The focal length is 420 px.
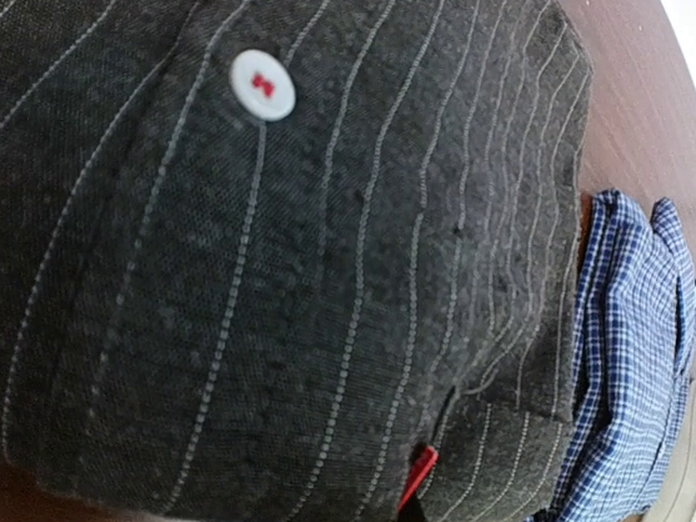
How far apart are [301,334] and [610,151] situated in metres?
0.246

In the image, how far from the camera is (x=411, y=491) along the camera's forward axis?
3.08 inches

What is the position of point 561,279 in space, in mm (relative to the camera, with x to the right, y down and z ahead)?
(71, 6, 128)

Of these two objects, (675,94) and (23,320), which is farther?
(675,94)

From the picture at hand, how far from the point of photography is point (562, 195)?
0.443 feet

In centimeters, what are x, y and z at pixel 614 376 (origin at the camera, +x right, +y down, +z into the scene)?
(12.4, 5.4, 16.4)

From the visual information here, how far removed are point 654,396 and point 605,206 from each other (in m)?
0.114

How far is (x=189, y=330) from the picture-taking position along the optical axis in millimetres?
54

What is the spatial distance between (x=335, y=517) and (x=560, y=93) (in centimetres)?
15.7

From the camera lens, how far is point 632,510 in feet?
0.758

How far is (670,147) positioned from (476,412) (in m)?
0.375

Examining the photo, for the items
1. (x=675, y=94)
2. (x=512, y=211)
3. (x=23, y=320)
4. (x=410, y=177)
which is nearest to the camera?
(x=23, y=320)

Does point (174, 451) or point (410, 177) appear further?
point (410, 177)

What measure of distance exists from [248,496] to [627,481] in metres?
0.248

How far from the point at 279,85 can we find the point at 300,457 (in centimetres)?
6.0

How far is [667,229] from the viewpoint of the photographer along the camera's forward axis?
0.724 ft

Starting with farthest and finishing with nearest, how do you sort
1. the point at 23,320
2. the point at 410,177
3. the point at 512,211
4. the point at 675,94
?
1. the point at 675,94
2. the point at 512,211
3. the point at 410,177
4. the point at 23,320

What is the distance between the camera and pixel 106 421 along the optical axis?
0.156ft

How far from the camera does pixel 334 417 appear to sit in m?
0.062

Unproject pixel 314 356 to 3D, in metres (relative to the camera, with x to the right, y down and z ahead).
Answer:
(-0.005, 0.014, 0.063)

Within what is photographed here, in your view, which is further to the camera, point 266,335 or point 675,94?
point 675,94

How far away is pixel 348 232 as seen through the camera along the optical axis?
0.071 metres

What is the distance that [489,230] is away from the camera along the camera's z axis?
10.3 cm
